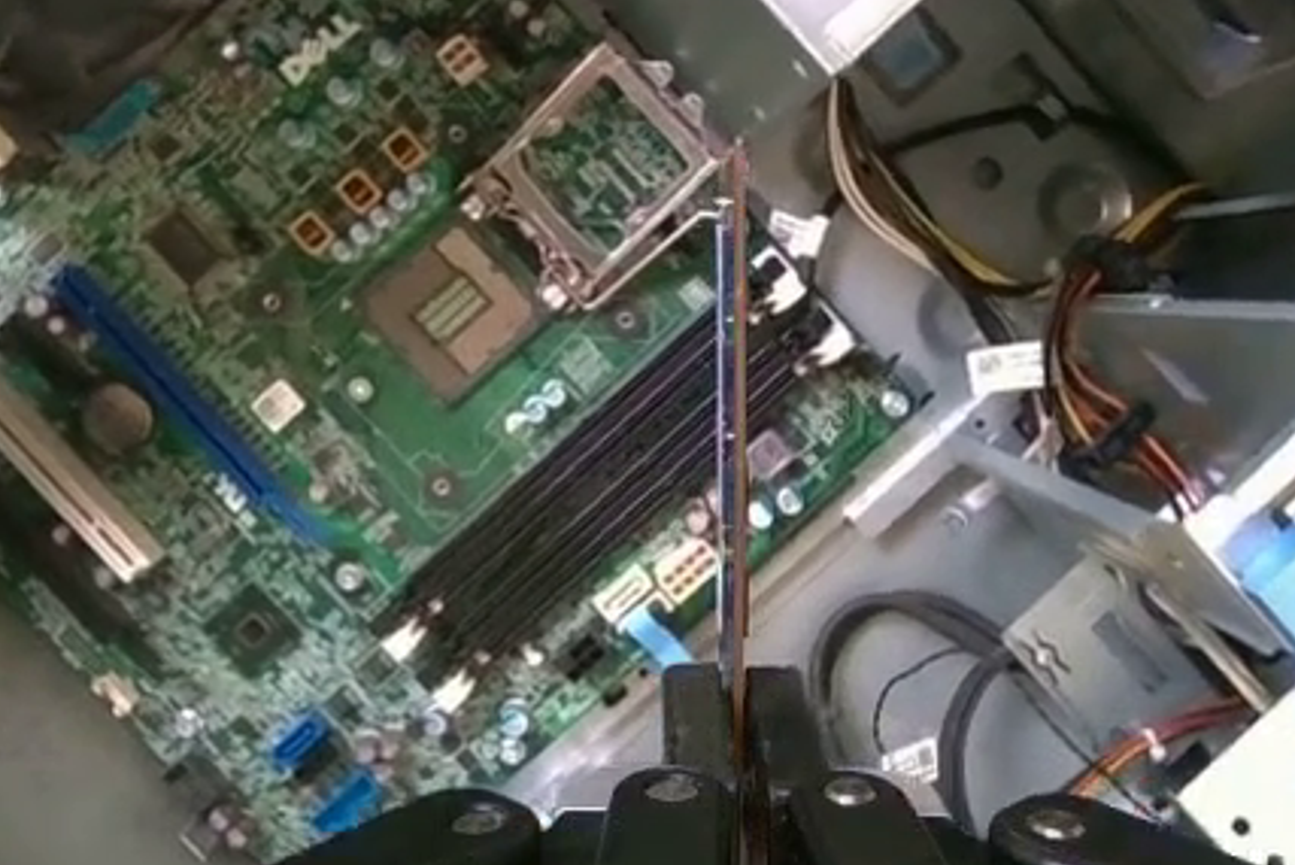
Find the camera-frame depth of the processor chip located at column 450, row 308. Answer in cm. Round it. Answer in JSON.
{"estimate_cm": 36}
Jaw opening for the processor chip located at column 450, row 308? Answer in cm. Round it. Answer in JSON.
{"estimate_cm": 4}
